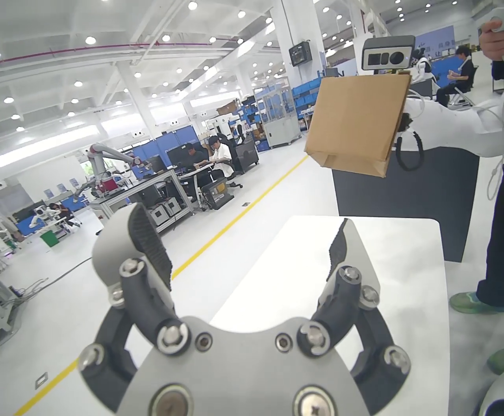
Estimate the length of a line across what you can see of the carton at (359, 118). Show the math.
True size ≈ 7.7 cm
Edge pixels: (314, 107), (398, 129)
Size in pixels = √((398 − 314)² + (129 − 107)²) = 87 px
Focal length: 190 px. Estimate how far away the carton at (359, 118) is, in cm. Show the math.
Distance from the camera = focal length × true size ÷ size in pixels = 190 × 7.7 ÷ 87 = 16.8 cm
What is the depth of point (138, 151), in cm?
460.1
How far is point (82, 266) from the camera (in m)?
3.185
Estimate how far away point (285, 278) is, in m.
0.670
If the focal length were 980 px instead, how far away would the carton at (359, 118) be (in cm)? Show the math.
Distance from the camera = focal length × true size ÷ size in pixels = 980 × 7.7 ÷ 87 = 86.7 cm
